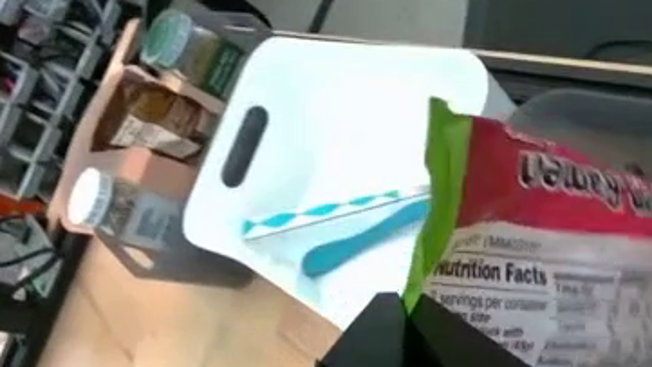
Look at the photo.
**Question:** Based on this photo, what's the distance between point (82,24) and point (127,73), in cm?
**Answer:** I get 194.7 cm.

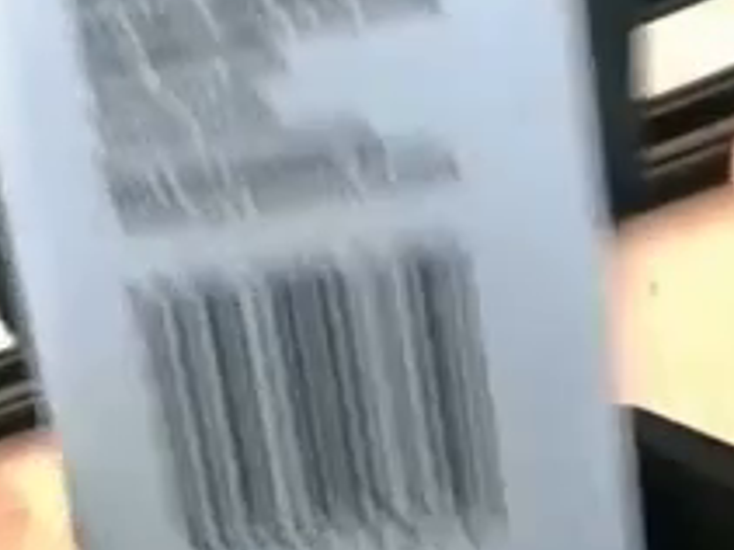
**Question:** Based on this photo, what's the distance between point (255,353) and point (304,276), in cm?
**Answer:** I get 0.6 cm.

